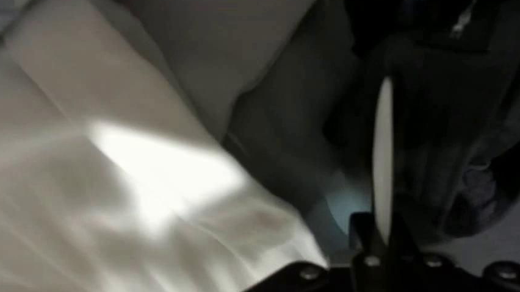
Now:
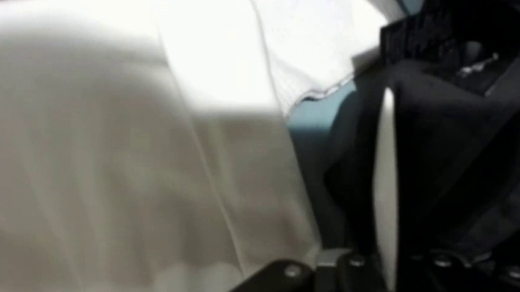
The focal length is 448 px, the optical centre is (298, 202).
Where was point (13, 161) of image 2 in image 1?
[4, 233]
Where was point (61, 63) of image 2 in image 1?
[0, 150]
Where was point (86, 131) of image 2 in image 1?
[52, 192]
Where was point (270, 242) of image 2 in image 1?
[253, 233]
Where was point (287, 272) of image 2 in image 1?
on the gripper
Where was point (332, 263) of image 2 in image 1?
on the gripper
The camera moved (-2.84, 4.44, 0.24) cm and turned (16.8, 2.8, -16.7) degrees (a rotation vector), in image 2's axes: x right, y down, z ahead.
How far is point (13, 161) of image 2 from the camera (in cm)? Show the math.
Same point in image 1: (4, 233)
Lens distortion: small
With the camera's turn undone = (4, 233) rotated by (-16.8, -2.8, 16.7) degrees = (-56, 274)
Disparity in y = 274 - 161 = 113 px
Pixels from centre = 274 - 202 = 72 px
Depth = (focal length * move down - pixels from centre * move ahead) / disparity = (448 * 4.44 - 72 * 0.24) / 113 = (1989.12 - 17.28) / 113 = 1971.84 / 113 = 17.4 cm
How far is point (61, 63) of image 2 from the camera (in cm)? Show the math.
Same point in image 1: (0, 150)
Lens distortion: small
With the camera's turn undone = (0, 150) rotated by (-16.8, -2.8, 16.7) degrees = (-17, 192)
Disparity in y = 192 - 63 = 129 px
Pixels from centre = 192 - 202 = -10 px
Depth = (focal length * move down - pixels from centre * move ahead) / disparity = (448 * 4.44 - (-10) * 0.24) / 129 = (1989.12 - (-2.4)) / 129 = 1991.52 / 129 = 15.4 cm
